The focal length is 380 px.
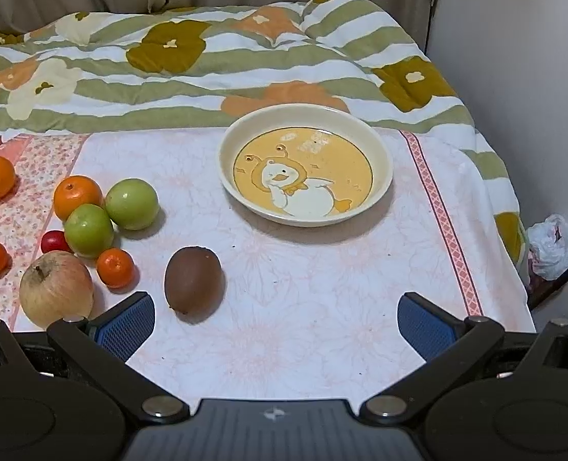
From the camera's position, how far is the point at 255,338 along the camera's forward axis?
0.325 meters

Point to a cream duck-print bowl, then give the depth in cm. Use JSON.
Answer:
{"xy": [380, 177], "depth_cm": 42.4}

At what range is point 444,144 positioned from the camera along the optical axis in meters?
0.487

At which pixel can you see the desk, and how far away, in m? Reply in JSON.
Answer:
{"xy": [319, 300], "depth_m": 0.351}

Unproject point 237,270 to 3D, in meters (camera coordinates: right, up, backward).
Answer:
(-0.044, -0.039, -0.368)

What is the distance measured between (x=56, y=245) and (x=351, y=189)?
0.333 meters

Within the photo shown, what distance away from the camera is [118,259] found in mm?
333

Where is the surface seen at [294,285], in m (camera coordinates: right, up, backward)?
(0.010, -0.052, -0.360)

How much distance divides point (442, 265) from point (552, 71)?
73.1cm

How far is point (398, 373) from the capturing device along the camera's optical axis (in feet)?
1.013

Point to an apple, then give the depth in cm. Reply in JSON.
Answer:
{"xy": [55, 287], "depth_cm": 27.5}

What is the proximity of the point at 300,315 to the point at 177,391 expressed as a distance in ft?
0.423

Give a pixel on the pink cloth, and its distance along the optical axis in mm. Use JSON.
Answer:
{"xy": [293, 300], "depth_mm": 351}

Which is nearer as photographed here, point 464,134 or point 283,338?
point 283,338

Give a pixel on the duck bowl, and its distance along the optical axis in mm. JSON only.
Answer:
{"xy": [307, 166], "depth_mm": 454}

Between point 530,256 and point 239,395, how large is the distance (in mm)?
748

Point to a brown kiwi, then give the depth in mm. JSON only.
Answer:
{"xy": [194, 282], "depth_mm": 323}

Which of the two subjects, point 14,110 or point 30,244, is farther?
point 14,110

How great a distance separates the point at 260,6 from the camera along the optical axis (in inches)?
48.31

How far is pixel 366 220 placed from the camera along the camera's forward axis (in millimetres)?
412

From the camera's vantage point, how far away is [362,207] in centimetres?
37.4

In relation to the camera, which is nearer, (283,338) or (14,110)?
(283,338)

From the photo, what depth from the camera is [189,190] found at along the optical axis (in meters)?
0.431
